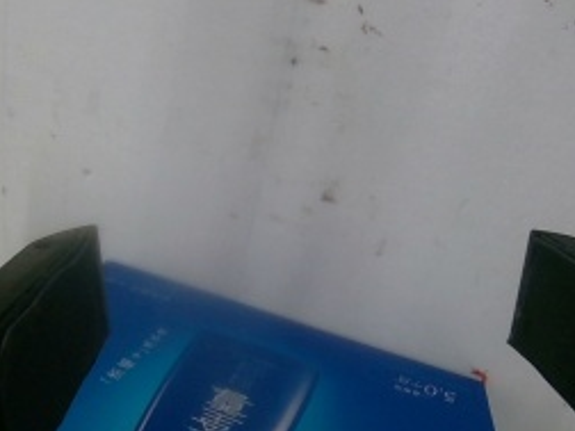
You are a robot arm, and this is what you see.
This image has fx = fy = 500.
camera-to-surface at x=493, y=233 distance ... 0.267 m
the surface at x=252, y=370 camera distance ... 0.240 m
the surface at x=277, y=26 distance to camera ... 0.267 m
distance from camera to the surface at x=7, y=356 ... 0.063 m
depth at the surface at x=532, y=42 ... 0.244 m
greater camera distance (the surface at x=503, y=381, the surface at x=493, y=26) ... The surface at x=503, y=381
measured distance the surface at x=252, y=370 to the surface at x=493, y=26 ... 0.203 m
